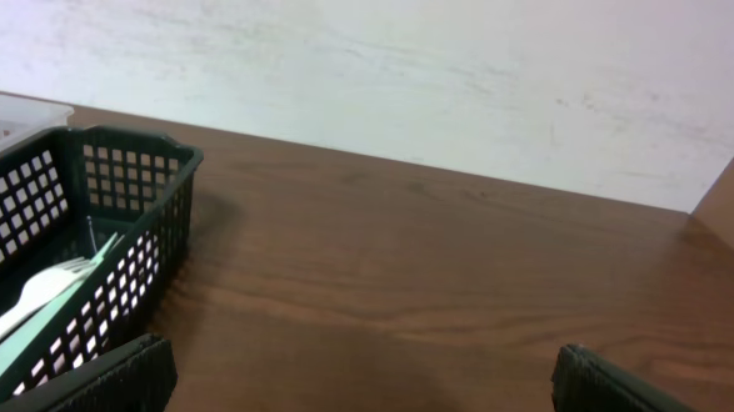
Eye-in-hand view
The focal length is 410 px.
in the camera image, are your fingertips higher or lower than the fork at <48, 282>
Lower
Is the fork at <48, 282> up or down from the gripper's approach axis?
down
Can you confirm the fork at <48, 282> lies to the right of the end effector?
No
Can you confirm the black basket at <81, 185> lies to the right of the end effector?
No
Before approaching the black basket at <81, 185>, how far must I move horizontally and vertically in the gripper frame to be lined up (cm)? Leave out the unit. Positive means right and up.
[-24.6, -4.5]
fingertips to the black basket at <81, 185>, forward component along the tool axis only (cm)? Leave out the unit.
26.1
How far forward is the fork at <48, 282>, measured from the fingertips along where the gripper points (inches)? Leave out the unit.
6.6
